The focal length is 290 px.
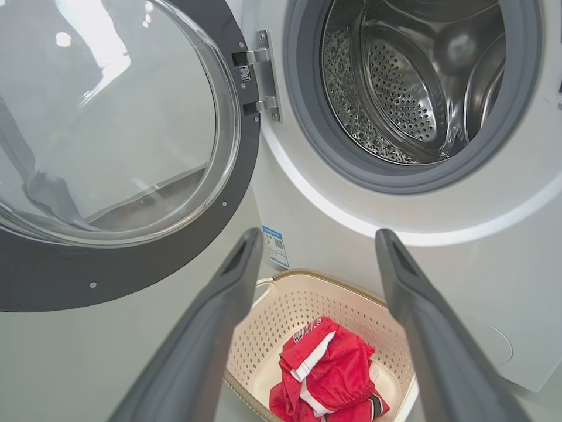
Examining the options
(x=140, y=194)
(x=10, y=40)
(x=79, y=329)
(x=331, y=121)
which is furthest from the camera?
(x=79, y=329)

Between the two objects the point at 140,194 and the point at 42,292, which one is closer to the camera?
the point at 42,292

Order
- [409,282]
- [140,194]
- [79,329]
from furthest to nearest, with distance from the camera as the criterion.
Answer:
[79,329], [140,194], [409,282]

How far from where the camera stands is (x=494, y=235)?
0.979 feet

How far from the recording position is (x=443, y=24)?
507 millimetres

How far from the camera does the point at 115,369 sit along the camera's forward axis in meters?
0.544

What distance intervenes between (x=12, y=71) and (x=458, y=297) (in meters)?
0.552

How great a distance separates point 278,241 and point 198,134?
0.978ft

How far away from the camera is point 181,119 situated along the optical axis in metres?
0.372

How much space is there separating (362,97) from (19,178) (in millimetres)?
620

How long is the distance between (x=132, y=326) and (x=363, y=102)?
0.708 metres

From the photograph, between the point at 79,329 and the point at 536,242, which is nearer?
the point at 536,242

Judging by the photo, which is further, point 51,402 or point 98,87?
point 51,402

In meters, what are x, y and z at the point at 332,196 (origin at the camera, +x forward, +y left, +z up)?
(0.469, -0.085, 0.023)

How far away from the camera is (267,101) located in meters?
0.445

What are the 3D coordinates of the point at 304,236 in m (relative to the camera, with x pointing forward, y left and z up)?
(0.543, -0.045, -0.049)

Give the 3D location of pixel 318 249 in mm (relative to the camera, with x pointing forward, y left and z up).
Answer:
(532, -70, -72)

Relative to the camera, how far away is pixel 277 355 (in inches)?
19.37

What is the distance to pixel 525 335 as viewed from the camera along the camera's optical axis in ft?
1.084

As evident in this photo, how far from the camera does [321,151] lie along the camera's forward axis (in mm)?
441

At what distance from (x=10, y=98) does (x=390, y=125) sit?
0.650 m

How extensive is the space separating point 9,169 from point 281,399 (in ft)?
1.296

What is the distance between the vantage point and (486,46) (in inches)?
18.80
